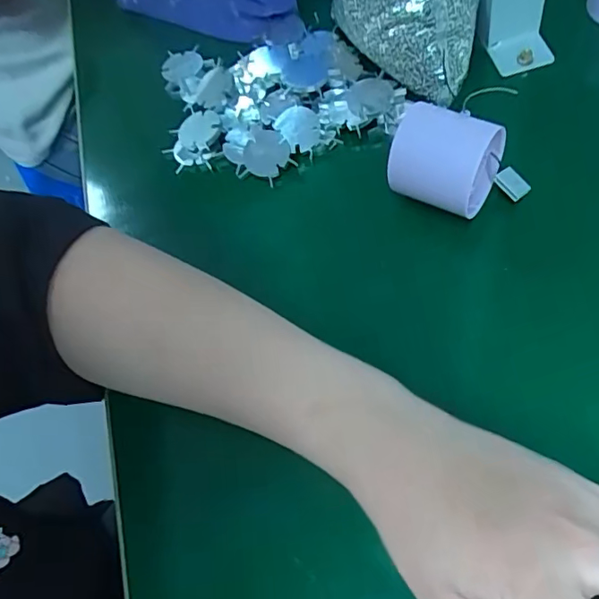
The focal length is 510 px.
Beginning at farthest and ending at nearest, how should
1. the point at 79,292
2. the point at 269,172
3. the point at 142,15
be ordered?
1. the point at 142,15
2. the point at 269,172
3. the point at 79,292

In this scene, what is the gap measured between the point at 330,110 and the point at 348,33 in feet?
0.218

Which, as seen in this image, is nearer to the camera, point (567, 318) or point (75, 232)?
point (75, 232)

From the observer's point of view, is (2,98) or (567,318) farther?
(2,98)

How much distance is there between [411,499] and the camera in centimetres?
20.1

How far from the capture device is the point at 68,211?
11.81 inches

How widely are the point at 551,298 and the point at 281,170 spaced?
43.2 centimetres

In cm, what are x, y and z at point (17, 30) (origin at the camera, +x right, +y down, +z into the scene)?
(-32.2, -31.1, 69.8)

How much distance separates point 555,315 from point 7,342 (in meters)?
0.590

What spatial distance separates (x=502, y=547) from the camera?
0.165 m

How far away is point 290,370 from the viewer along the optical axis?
244 millimetres

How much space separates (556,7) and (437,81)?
0.367 feet

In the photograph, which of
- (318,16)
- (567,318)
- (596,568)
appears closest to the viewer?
(596,568)

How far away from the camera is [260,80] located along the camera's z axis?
395mm

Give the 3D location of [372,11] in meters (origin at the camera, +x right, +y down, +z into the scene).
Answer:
(0.050, -0.182, 0.341)

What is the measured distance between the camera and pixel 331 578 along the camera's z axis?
24.0 cm

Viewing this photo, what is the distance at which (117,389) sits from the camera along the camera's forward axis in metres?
0.294

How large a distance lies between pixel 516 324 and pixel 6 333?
0.589m

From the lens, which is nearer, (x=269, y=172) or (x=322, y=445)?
(x=322, y=445)

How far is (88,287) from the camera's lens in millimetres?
262

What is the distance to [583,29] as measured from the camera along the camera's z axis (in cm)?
39.6

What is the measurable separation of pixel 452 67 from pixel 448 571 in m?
0.317

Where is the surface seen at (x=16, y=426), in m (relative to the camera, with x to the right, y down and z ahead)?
(-0.233, 0.110, 0.463)
